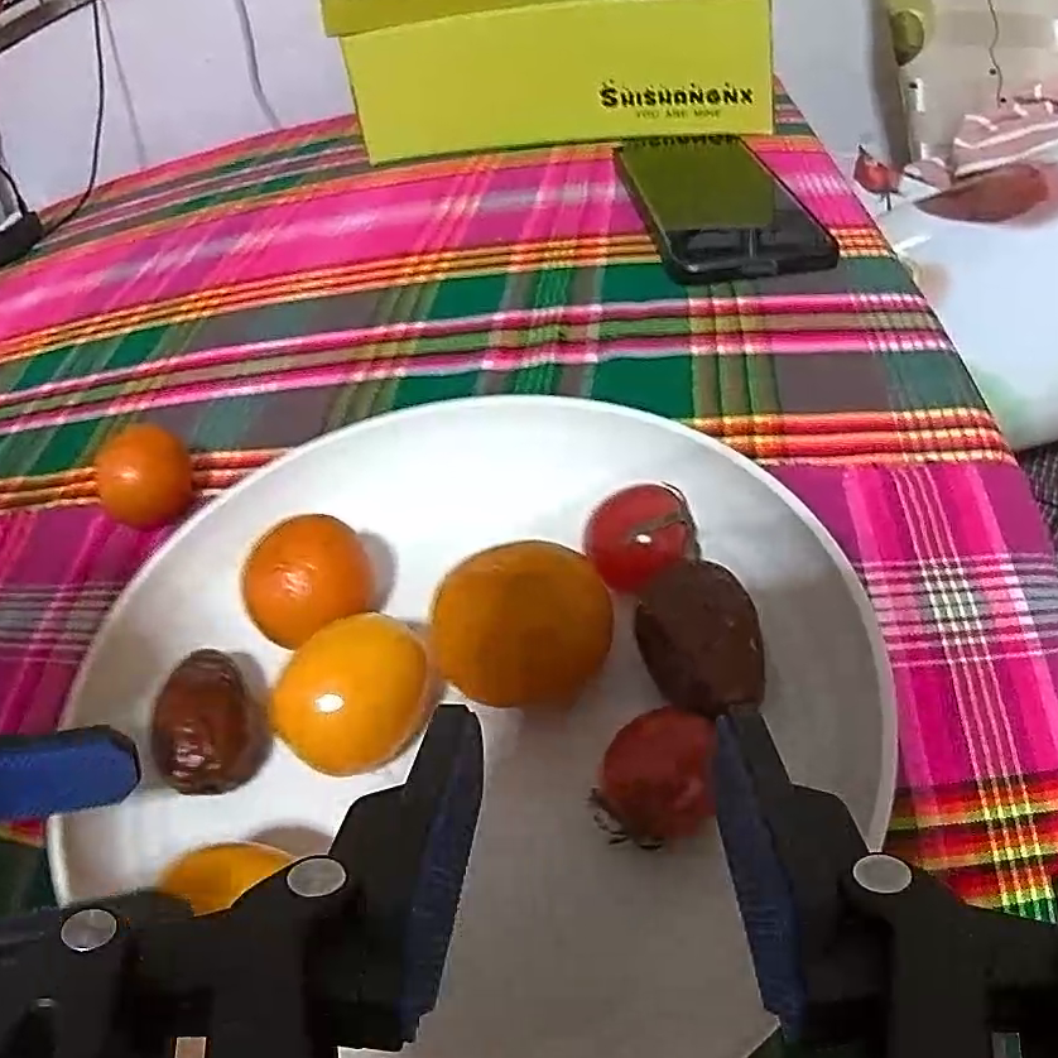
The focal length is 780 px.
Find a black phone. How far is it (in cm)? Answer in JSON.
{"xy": [717, 211], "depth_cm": 33.2}
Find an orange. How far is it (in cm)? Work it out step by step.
Position in the image: (520, 621)
Endpoints: (430, 630), (613, 616)
Apparent size = √((613 - 430)² + (630 - 616)²) = 184 px
Actual size ≈ 3.9 cm
Depth = focal length × actual size / apparent size = 780 × 3.9 / 184 = 16.5 cm
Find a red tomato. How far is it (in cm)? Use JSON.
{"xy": [654, 792], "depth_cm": 14.1}
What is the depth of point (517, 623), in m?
0.157
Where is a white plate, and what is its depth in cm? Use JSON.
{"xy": [597, 991], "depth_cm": 13.1}
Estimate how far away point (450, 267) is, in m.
0.343
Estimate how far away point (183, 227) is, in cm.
45.8
